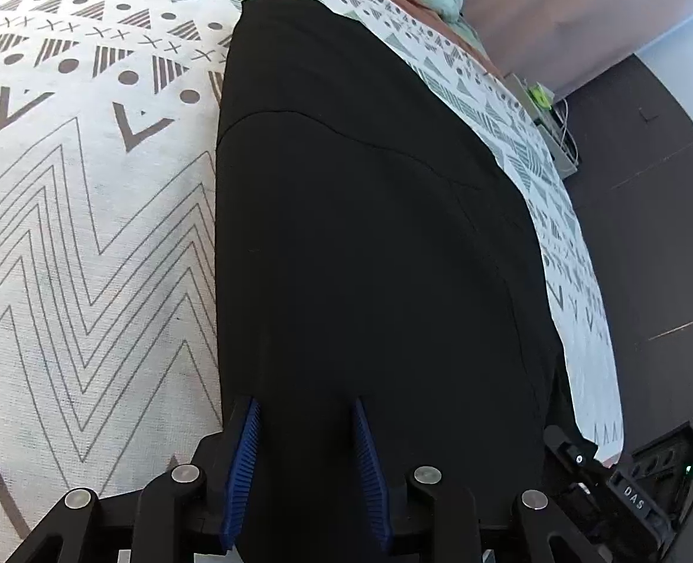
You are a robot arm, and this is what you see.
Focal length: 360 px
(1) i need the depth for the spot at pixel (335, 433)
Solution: 12.4 cm
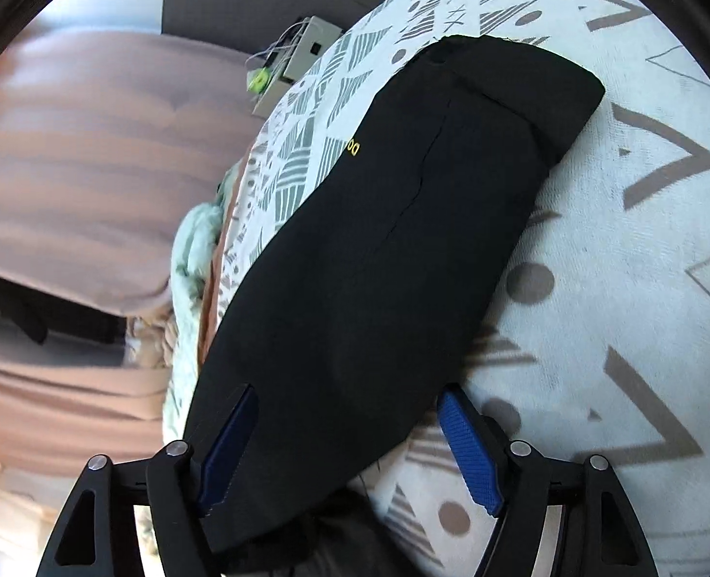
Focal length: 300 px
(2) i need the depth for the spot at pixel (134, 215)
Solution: 110.8 cm
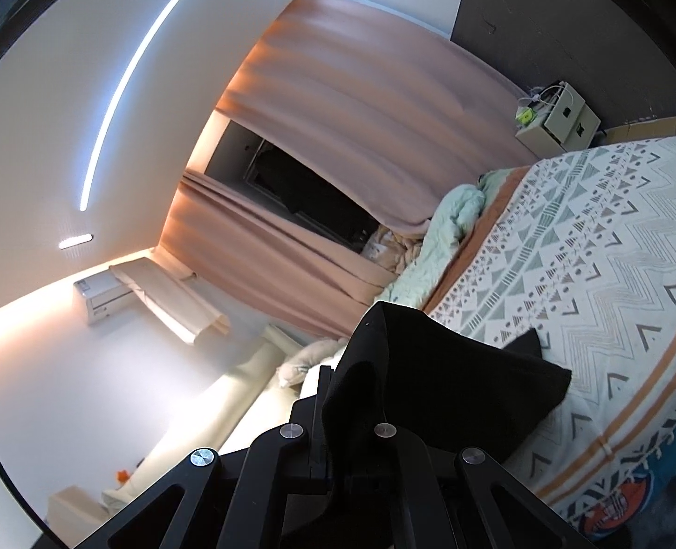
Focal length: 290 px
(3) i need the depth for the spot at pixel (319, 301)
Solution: 210.5 cm
